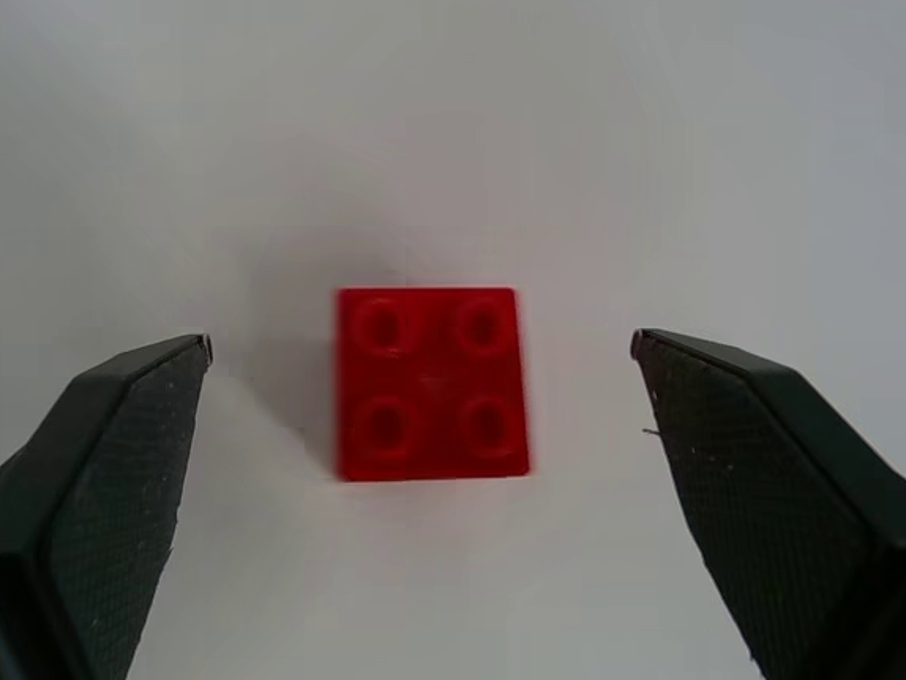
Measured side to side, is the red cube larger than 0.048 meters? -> no
